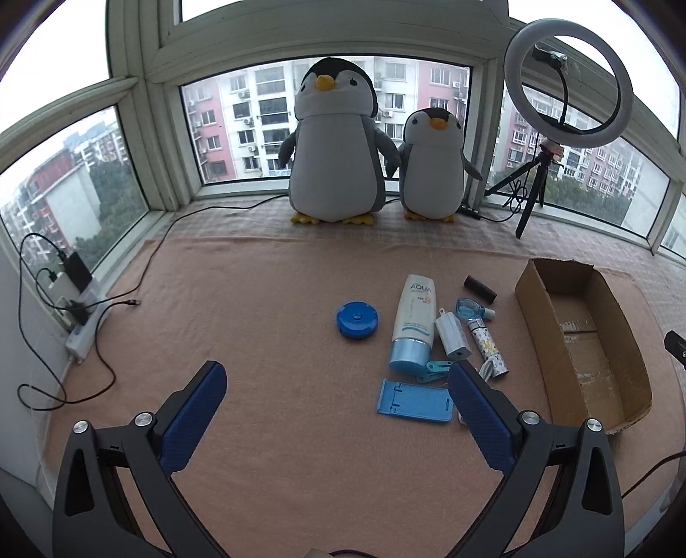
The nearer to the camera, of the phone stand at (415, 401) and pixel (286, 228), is the phone stand at (415, 401).
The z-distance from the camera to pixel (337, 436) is 22.1 cm.
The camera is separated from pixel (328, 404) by 24.5 cm.
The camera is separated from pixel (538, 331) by 25.8 cm.
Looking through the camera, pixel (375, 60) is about 36.0 cm away.
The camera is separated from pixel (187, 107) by 44.3 cm.
